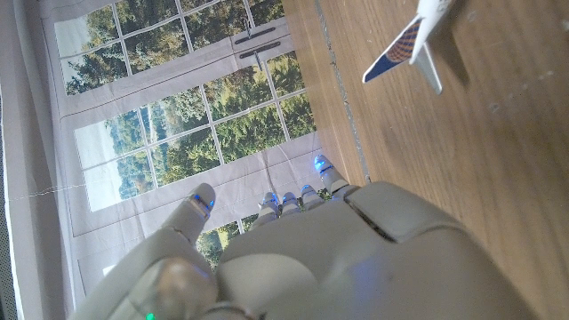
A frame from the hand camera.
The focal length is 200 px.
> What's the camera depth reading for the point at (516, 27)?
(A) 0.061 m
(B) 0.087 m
B
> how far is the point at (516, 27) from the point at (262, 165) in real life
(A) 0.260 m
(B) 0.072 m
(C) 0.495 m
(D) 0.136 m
C
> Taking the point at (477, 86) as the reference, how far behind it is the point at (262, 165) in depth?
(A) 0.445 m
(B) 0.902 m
A
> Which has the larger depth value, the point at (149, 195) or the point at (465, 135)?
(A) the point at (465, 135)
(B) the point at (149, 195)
B
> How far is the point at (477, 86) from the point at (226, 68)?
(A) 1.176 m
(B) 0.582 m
B
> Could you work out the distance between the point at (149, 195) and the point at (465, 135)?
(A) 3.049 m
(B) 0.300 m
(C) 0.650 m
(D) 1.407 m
C
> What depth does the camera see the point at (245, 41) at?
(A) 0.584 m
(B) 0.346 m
A
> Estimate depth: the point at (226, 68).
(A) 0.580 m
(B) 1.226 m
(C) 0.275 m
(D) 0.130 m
A
